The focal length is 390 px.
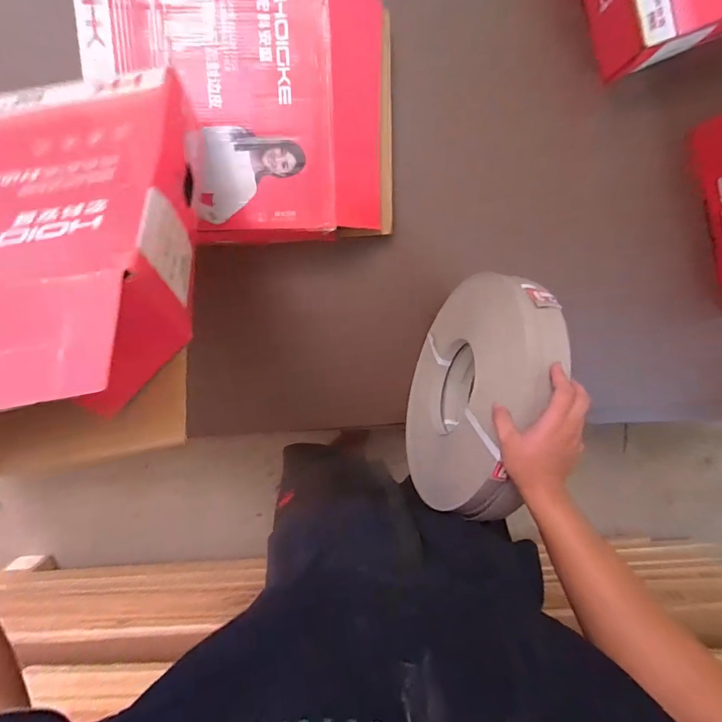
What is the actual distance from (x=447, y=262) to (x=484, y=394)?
95.3cm

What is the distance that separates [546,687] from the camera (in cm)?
37.7

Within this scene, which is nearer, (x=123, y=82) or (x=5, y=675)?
(x=5, y=675)

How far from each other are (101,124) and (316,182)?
32.3cm

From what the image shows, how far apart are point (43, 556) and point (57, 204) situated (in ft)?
4.737

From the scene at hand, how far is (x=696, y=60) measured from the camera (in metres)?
0.829

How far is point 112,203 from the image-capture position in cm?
40.4

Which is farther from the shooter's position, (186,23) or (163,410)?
(186,23)

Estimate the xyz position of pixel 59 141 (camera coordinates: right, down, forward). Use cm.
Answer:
(-38.9, -28.2, 47.9)

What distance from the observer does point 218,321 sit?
0.776 metres

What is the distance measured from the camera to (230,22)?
62.1 centimetres

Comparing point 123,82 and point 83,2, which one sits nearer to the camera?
point 123,82

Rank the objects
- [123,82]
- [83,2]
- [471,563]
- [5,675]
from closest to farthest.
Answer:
[5,675] < [471,563] < [123,82] < [83,2]

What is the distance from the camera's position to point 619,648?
0.347 meters

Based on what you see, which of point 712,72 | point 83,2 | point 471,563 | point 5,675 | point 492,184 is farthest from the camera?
point 492,184

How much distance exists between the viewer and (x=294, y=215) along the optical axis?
26.92 inches

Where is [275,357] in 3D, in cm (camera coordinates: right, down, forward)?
(-18.7, -0.7, 83.5)

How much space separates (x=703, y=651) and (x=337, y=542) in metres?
0.355

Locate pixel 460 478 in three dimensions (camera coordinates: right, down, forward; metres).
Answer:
(0.153, 0.180, 0.604)

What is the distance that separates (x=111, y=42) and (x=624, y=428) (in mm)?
1836

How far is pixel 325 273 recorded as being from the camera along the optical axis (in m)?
0.838

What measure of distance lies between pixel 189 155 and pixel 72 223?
0.244 metres

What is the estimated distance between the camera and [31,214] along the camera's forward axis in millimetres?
400
